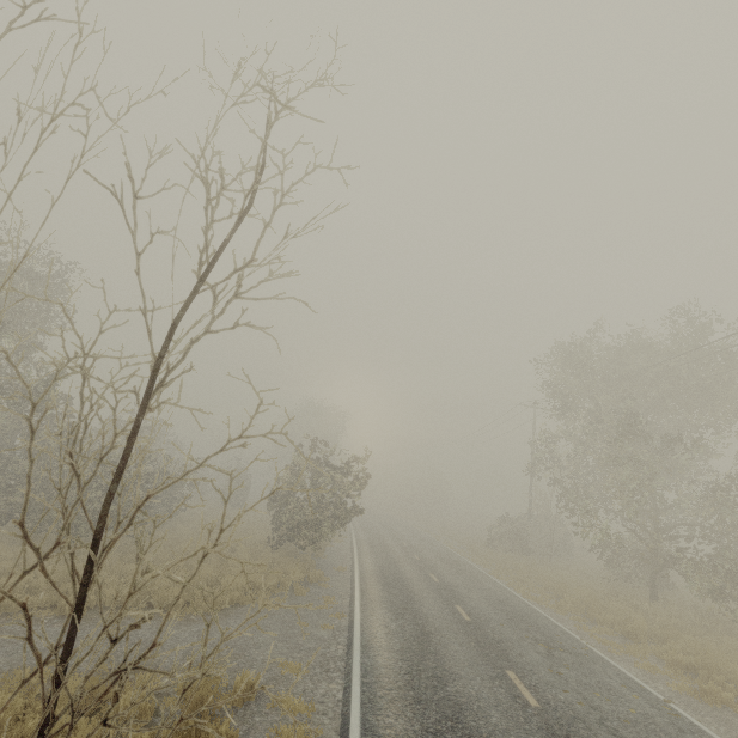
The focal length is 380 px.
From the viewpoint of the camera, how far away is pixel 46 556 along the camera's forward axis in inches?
138

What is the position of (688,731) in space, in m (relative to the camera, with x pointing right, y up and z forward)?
(6.38, -7.26, 7.72)

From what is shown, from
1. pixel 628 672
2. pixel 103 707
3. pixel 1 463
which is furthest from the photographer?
pixel 1 463

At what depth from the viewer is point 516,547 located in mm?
29949

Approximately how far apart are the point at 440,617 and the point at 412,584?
4051mm

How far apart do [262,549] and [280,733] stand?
14091 mm

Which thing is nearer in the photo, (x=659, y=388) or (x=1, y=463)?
(x=1, y=463)

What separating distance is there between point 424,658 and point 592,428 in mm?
14515

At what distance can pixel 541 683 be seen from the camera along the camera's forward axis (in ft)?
28.7

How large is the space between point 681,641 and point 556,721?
8296 mm

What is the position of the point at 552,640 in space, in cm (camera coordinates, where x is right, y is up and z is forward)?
(560, -834, 1180)

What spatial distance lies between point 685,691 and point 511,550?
20007mm

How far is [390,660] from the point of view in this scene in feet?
29.9

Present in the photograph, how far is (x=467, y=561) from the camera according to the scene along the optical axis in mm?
24190

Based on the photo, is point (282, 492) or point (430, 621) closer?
point (430, 621)

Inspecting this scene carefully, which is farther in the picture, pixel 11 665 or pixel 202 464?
pixel 11 665

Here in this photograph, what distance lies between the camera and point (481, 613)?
13500 millimetres

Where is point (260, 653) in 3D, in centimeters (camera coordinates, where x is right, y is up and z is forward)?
(-258, -678, 913)

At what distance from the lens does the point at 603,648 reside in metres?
12.3

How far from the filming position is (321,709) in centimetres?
721

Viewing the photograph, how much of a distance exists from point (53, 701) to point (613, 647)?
15258 millimetres

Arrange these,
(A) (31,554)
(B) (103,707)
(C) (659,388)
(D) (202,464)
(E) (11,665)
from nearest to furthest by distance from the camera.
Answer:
(D) (202,464), (B) (103,707), (E) (11,665), (A) (31,554), (C) (659,388)

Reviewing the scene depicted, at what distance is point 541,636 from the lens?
471 inches
